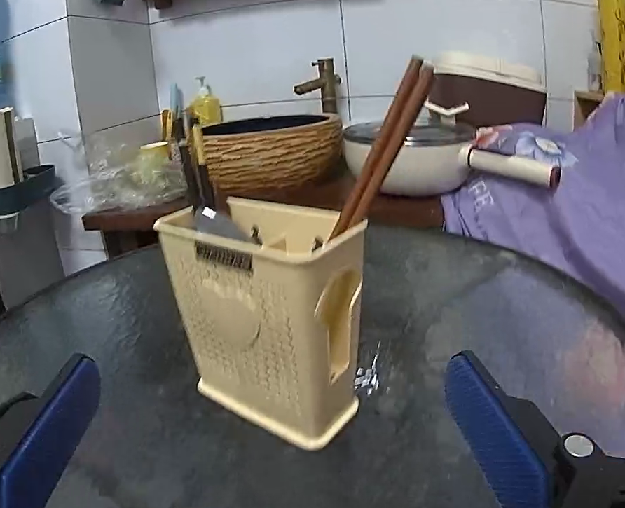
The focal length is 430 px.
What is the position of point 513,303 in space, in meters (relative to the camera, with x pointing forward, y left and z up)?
(0.460, -0.233, -0.058)

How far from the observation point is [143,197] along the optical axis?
933mm

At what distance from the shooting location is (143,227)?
2.944 ft

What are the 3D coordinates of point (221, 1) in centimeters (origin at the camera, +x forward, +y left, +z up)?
(109.1, 25.4, 74.3)

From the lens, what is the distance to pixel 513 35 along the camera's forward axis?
40.13 inches

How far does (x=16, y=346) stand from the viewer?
41.8 centimetres

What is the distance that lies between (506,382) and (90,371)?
339mm

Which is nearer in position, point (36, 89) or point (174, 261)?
point (174, 261)

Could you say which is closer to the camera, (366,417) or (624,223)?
(366,417)

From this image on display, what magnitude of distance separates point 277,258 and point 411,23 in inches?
42.66

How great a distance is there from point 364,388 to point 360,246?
0.149m

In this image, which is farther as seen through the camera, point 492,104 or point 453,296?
point 492,104

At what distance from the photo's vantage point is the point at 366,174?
10.28 inches

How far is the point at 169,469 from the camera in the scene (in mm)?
277

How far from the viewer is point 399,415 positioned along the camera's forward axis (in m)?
0.321

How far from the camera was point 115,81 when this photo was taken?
39.78 inches

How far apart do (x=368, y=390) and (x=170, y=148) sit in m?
0.991
